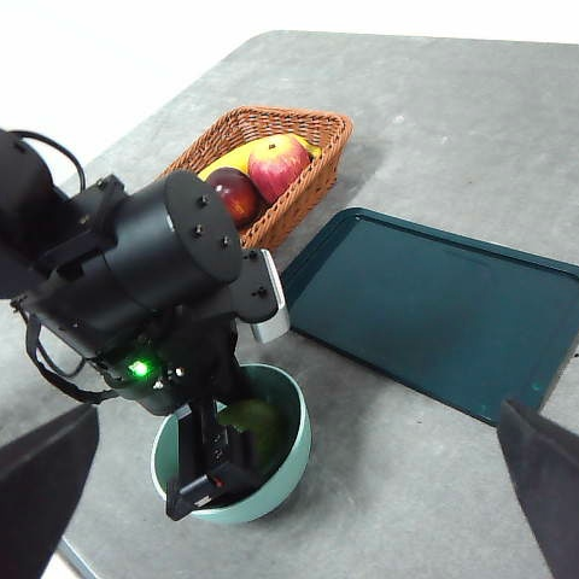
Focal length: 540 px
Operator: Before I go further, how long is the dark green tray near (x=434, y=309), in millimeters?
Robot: 270 mm.
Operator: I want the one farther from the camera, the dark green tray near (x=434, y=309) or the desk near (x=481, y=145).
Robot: The desk.
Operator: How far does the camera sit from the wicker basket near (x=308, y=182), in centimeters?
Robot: 56.4 cm.
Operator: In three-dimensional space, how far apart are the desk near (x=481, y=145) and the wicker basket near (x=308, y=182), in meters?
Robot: 0.216 m.
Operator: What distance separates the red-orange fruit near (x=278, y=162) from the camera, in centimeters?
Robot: 57.9 cm.
